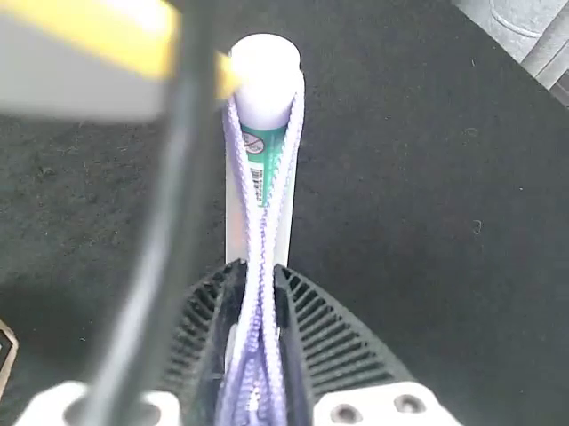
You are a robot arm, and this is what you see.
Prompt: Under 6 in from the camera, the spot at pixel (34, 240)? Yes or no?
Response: no

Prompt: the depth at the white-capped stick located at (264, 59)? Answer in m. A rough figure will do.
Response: roughly 0.12 m

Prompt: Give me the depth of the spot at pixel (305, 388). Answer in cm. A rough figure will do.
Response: roughly 8 cm

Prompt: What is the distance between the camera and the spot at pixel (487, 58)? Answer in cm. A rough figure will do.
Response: roughly 40 cm

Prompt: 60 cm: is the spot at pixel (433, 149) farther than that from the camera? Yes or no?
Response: no

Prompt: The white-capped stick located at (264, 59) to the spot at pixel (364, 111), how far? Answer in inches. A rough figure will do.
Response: roughly 11 in

